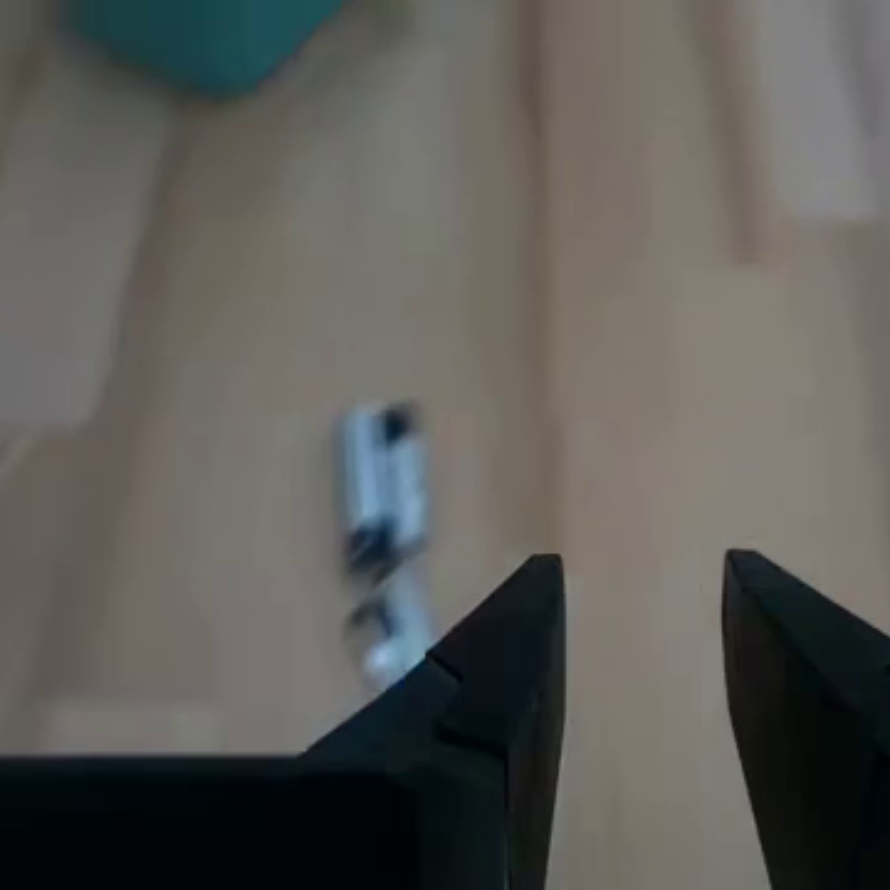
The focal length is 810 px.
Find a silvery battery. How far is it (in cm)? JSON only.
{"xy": [359, 436], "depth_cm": 23.6}
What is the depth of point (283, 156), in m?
0.286
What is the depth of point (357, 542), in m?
0.225
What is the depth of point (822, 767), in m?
0.070
